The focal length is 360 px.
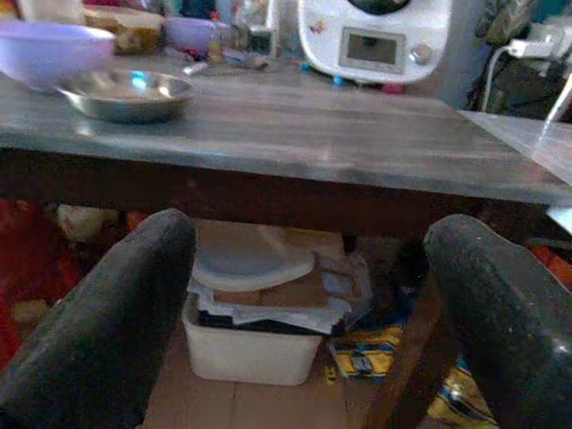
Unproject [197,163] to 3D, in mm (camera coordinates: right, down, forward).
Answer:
(-83, -44, 335)

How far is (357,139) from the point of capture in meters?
0.412

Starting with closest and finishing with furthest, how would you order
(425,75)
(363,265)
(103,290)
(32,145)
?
(103,290) → (32,145) → (425,75) → (363,265)

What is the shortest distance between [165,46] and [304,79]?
0.312 meters

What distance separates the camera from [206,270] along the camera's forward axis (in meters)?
0.784

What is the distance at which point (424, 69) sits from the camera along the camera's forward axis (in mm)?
678

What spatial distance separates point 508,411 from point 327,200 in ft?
1.069

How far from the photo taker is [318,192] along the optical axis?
382mm

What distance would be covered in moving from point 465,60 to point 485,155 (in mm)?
575

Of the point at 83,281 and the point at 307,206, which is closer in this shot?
the point at 83,281

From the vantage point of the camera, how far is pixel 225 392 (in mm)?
864

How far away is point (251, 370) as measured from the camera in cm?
85.4

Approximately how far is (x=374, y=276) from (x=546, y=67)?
0.645 metres

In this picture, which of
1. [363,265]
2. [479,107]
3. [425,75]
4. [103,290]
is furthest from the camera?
[363,265]

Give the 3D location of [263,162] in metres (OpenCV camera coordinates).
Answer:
(-0.022, -0.044, 0.334)

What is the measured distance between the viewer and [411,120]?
53.2 centimetres

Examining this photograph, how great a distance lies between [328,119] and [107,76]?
0.904ft

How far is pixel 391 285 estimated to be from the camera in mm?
1040

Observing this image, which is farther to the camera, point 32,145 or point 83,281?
point 32,145

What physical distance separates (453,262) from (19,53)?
0.474 meters

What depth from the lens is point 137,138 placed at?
339 mm

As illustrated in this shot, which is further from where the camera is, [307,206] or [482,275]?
[307,206]

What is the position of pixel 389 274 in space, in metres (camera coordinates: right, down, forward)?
(0.304, 0.193, 1.079)
